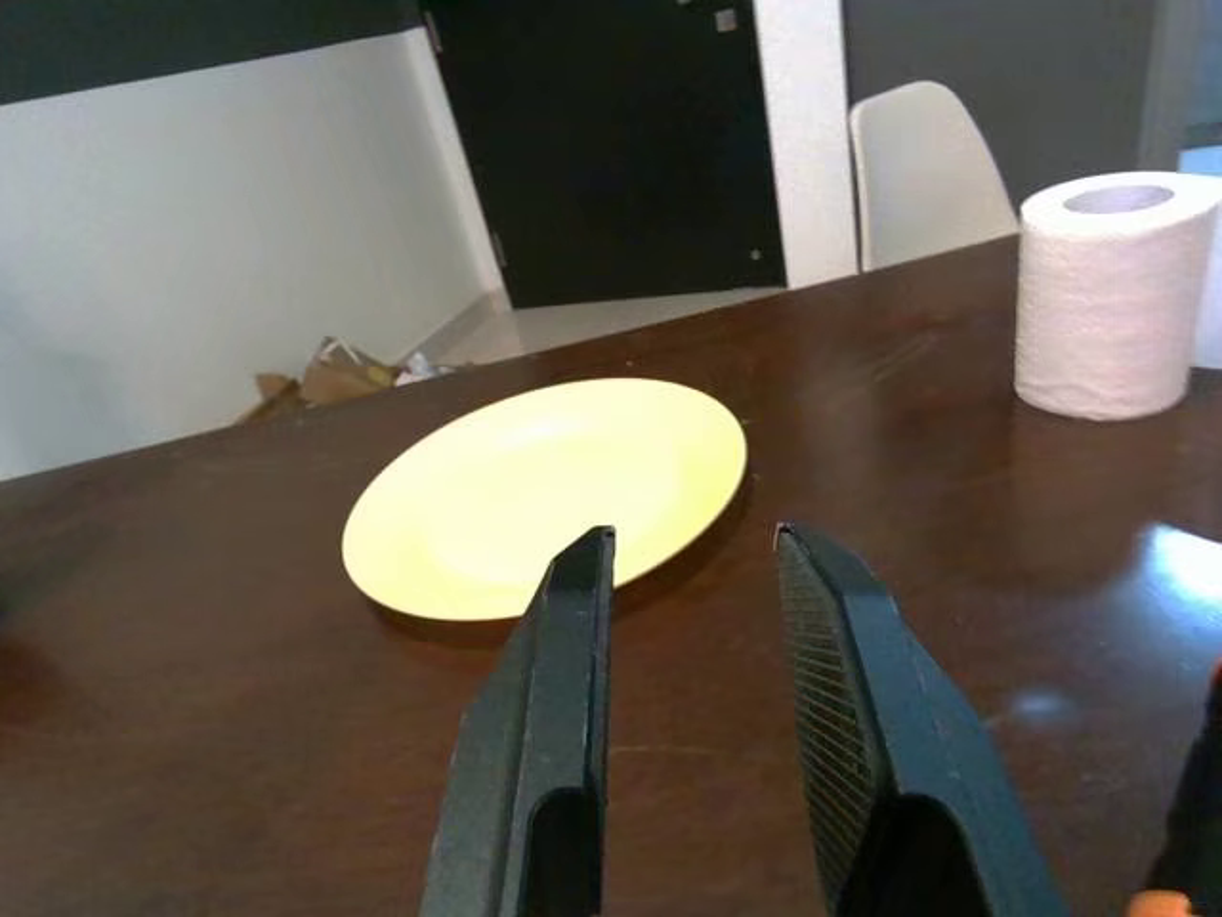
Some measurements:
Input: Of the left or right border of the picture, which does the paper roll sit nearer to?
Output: right
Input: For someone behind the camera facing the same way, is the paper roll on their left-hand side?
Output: no
